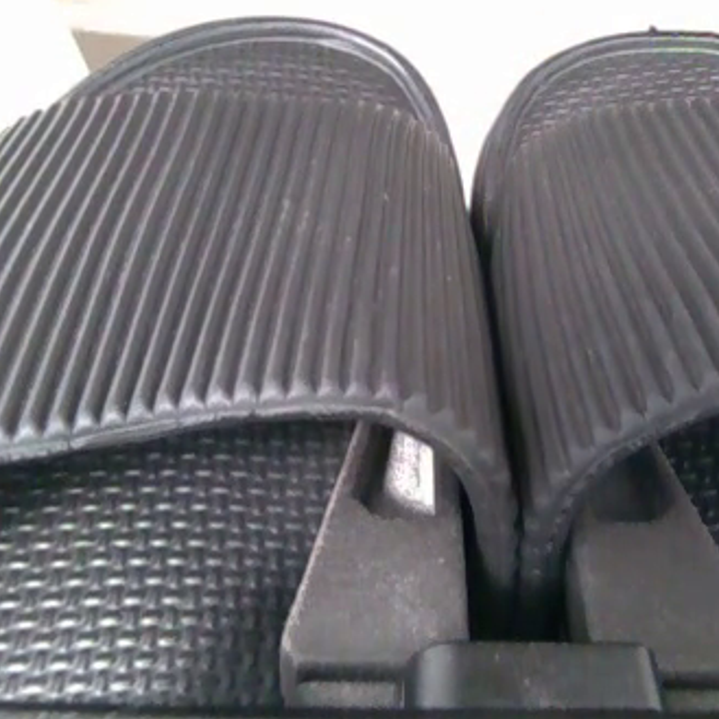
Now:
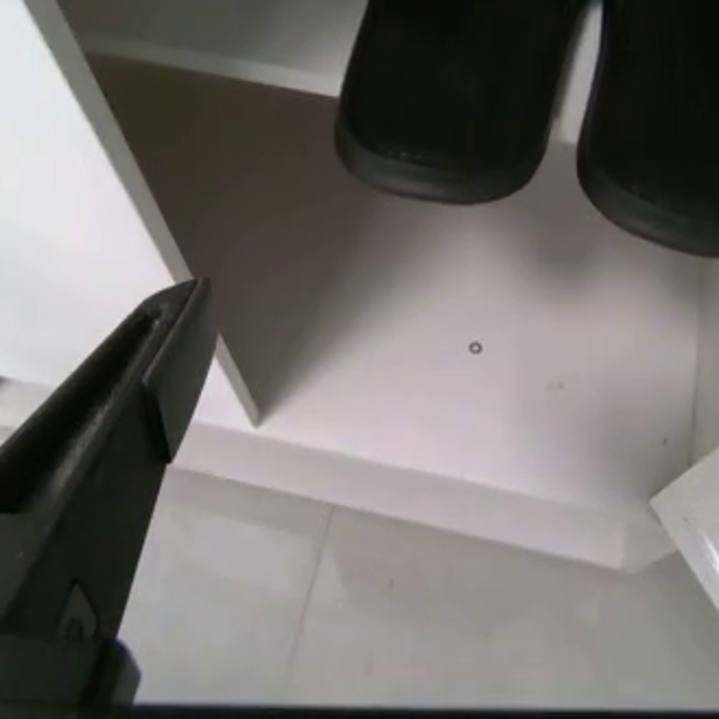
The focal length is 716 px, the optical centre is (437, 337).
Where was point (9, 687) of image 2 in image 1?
on the gripper
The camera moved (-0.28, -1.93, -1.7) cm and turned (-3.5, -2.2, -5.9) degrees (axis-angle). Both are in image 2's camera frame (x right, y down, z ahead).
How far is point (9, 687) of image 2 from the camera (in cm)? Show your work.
In image 1: it moves with the camera, so can't triangulate
Estimated depth ≈ 5.7 cm
